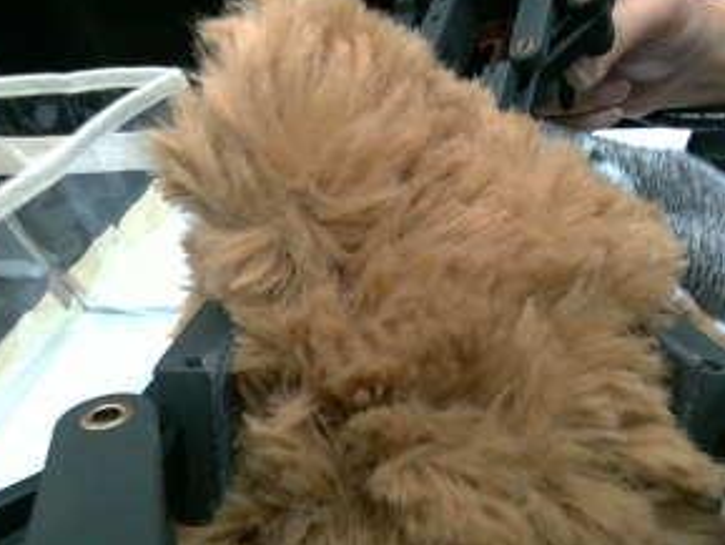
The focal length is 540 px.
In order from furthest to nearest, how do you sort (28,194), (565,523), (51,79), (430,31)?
(51,79)
(28,194)
(430,31)
(565,523)

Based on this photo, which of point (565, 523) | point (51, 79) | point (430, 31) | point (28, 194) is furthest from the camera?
point (51, 79)

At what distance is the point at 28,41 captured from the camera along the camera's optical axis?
1.429 m

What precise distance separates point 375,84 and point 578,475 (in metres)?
0.065

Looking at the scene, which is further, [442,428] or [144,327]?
[144,327]

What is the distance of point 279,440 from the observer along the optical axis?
73mm

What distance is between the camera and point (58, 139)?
13.90 inches

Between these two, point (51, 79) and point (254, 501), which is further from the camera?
point (51, 79)

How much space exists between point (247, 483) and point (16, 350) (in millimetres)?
447

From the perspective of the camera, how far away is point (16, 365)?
1.426 ft

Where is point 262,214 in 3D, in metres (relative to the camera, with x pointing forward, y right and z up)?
(0.083, -0.015, 0.009)

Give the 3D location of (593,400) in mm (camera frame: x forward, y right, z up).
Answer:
(72, 31, -17)

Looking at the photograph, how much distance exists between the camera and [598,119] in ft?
0.710

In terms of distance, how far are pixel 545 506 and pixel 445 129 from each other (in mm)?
57

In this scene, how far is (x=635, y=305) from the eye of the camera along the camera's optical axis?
0.078 m

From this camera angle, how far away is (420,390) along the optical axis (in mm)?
74

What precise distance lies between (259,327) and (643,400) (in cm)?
5.4

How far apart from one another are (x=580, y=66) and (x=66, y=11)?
1.630m

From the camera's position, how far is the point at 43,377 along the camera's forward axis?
42.6cm

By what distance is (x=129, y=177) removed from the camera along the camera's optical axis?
1.215 feet

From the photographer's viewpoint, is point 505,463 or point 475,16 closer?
point 505,463

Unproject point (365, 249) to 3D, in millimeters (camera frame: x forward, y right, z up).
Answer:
(80, 0, 3)
